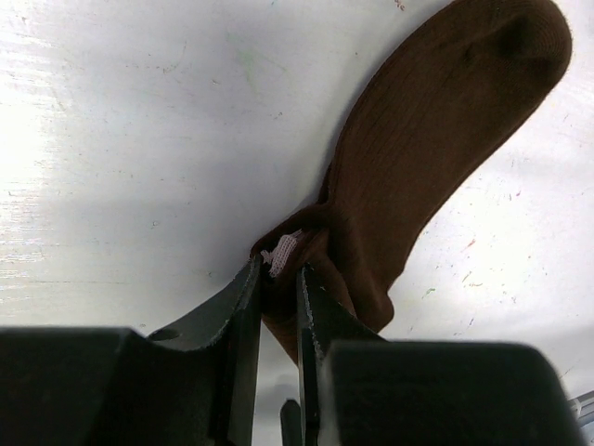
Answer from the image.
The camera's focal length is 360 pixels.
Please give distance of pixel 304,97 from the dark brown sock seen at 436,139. 6.8 centimeters or so.
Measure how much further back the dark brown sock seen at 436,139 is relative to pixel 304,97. Close to 2.7 centimeters.
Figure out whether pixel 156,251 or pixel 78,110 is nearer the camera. The closer one is pixel 78,110.
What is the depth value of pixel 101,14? That's 10.2 centimeters.
